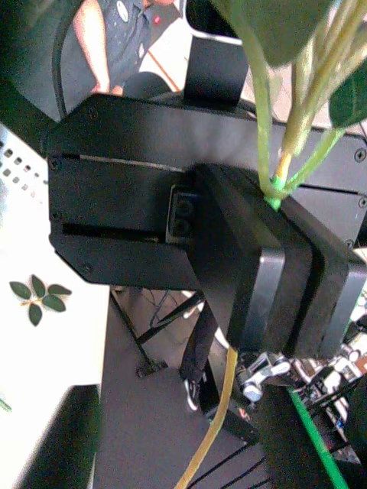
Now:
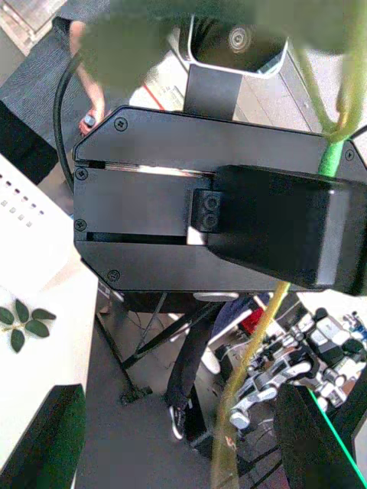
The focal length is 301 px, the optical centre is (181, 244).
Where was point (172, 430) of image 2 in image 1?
[187, 402]
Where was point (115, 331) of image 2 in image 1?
[130, 308]
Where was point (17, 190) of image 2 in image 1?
[28, 167]
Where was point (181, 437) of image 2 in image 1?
[196, 408]
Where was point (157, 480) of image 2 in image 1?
[174, 448]
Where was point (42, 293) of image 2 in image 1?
[57, 268]
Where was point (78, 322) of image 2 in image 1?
[93, 298]
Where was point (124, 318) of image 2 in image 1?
[138, 295]
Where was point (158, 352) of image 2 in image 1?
[172, 328]
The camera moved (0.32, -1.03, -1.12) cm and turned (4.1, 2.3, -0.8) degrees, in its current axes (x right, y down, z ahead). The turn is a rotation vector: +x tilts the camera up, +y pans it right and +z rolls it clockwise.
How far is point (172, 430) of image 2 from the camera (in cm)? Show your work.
In image 1: (187, 402)
Lens distortion: small
Corrected for the turn = (187, 402) rotated by (-4.1, -2.3, 0.8) degrees = (172, 431)
Parallax in y = 431 − 430 = 1 px, too small to triangulate
Estimated depth ≈ 210.0 cm
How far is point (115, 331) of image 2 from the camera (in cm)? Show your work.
In image 1: (130, 308)
Lens distortion: small
Corrected for the turn = (130, 308) rotated by (-4.1, -2.3, 0.8) degrees = (115, 331)
Parallax in x = 115 − 115 = 0 px, too small to triangulate
Estimated depth ≈ 243.7 cm
